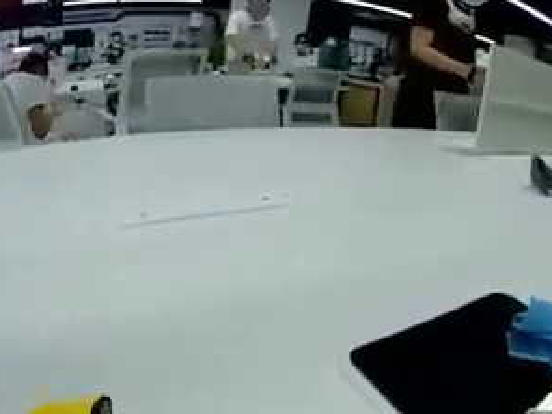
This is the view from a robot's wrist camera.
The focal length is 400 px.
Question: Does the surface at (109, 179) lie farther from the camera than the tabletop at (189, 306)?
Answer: Yes

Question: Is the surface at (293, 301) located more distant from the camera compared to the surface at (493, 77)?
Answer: No

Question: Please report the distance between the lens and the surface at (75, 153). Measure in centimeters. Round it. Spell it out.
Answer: Ninety-seven centimetres

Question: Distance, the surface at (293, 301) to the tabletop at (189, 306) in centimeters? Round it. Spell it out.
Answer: Eleven centimetres

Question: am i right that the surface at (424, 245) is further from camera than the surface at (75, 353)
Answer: Yes

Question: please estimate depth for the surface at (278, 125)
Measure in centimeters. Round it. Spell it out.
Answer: One hundred thirty-four centimetres

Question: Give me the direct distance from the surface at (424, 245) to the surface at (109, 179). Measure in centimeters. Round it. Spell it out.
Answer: Sixty centimetres

